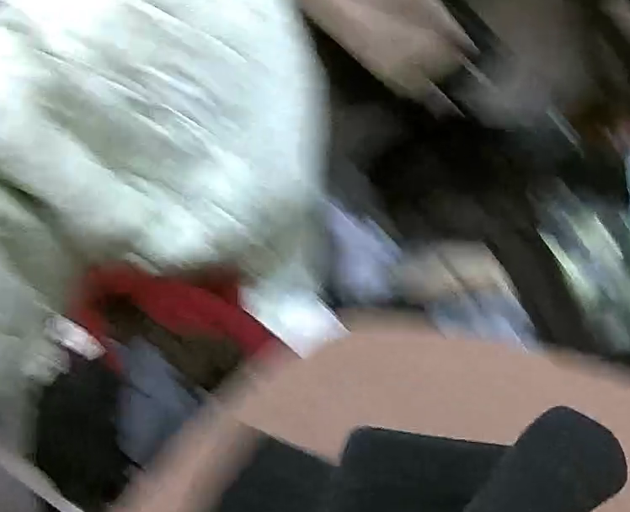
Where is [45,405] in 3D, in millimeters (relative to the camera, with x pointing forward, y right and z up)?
(673, -321, -154)

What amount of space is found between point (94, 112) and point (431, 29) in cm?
38.6

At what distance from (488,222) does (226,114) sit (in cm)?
40.2

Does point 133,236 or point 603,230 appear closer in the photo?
point 133,236

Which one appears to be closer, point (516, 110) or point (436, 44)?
point (436, 44)

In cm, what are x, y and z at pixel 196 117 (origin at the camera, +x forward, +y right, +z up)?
(66.3, -13.0, 15.3)

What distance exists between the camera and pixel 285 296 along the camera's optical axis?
29.72 inches

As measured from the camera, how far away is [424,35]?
0.712m

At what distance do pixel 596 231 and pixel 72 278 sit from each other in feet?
2.535

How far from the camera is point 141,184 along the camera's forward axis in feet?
2.217

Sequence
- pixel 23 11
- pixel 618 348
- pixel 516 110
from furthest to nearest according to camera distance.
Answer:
pixel 516 110
pixel 618 348
pixel 23 11

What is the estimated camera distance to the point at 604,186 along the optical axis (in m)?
0.984

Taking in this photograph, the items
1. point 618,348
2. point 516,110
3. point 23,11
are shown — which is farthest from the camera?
point 516,110

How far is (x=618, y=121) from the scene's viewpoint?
1092 millimetres

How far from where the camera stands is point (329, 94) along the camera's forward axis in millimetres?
762

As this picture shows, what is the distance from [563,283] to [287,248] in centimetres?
39.4

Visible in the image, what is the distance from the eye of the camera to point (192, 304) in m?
0.713

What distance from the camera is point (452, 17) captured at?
0.710 meters

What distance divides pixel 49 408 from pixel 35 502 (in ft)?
0.439

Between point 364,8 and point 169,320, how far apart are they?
1.366 ft

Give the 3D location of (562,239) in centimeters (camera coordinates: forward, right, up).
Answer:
(93.3, 38.2, 3.6)

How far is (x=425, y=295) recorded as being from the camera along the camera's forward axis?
0.906 meters

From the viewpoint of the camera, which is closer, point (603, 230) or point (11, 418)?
point (11, 418)
